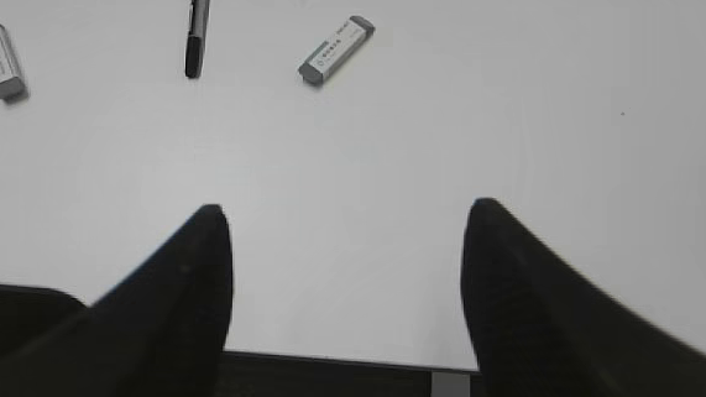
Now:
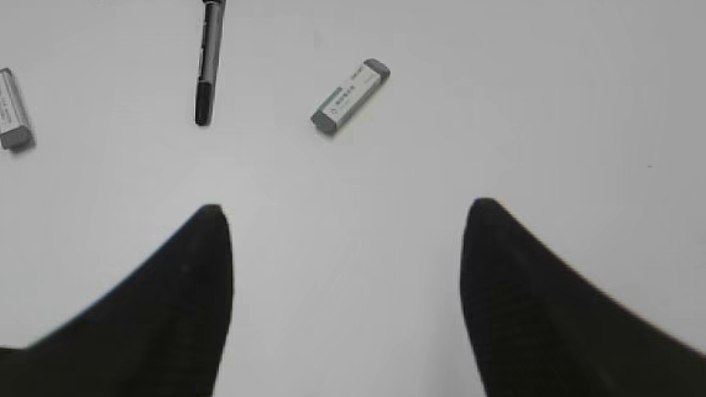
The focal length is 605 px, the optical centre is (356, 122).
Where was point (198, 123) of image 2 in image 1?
[188, 74]
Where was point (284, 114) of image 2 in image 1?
[272, 67]
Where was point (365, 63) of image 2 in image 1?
[351, 19]
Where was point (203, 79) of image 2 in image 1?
[193, 34]
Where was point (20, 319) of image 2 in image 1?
[14, 258]
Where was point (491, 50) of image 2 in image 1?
[473, 7]
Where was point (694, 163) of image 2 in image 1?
[667, 111]
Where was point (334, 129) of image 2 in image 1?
[321, 80]
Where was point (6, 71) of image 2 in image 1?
[0, 26]
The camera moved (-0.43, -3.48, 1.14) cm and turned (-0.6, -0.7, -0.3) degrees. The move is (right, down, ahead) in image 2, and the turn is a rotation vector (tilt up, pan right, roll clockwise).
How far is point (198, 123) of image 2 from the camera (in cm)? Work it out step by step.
In image 1: (188, 74)
Lens distortion: small
Corrected for the turn = (188, 74) rotated by (0.6, 0.7, 0.3) degrees = (196, 67)
Disparity in y = 67 − 123 = -56 px
Pixels from centre = 67 − 122 = -55 px
Depth = (focal length × move down − pixels from centre × move ahead) ÷ disparity = (605 × (-3.48) − (-55) × 1.14) ÷ (-56) = (-2105.4 − (-62.7)) ÷ (-56) = -2042.7 ÷ (-56) = 36.5 cm
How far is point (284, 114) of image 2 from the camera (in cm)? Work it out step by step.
In image 1: (272, 67)
Lens distortion: small
Corrected for the turn = (272, 67) rotated by (0.6, 0.7, 0.3) degrees = (280, 60)
Disparity in y = 60 − 114 = -54 px
Pixels from centre = 60 − 122 = -62 px
Depth = (focal length × move down − pixels from centre × move ahead) ÷ disparity = (605 × (-3.48) − (-62) × 1.14) ÷ (-54) = (-2105.4 − (-70.68)) ÷ (-54) = -2034.72 ÷ (-54) = 37.7 cm
